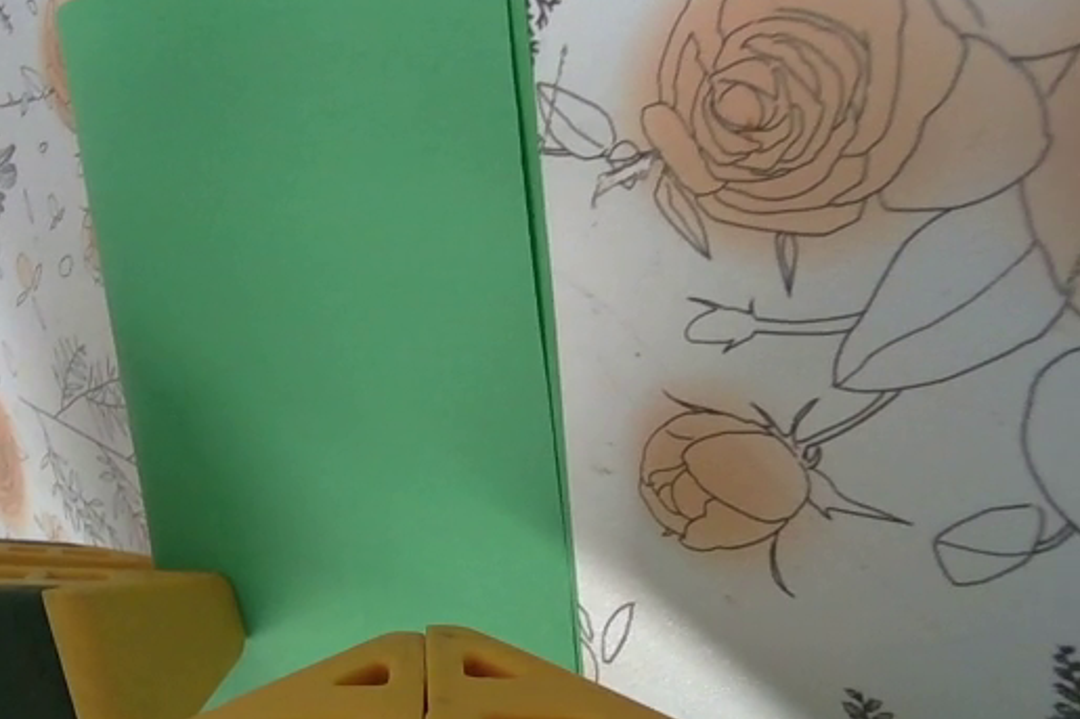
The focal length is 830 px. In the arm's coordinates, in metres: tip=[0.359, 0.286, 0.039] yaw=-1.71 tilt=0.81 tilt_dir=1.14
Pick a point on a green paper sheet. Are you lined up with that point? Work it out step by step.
Green paper sheet: at (296, 103)
Spot straight below the gripper: (552, 600)
Offset right in the image ≈ -0.046 m
Offset up in the image ≈ 0.065 m
Image right, in the arm's axes = (cos(yaw), sin(yaw)) = (cos(-1.71), sin(-1.71)) = (-0.139, -0.990)
Image up, in the arm's axes = (-sin(yaw), cos(yaw)) = (0.990, -0.139)
Move = offset right * image right + offset up * image up = -0.046 * (-0.139, -0.990) + 0.065 * (0.990, -0.139) = (0.071, 0.037) m
Target = tip + move = (0.359, 0.286) + (0.071, 0.037) = (0.430, 0.323) m
Length of the move = sqrt(0.071^2 + 0.037^2) = 0.080 m
Lined up (within 0.02 m)? 0.080 >= 0.02, so no
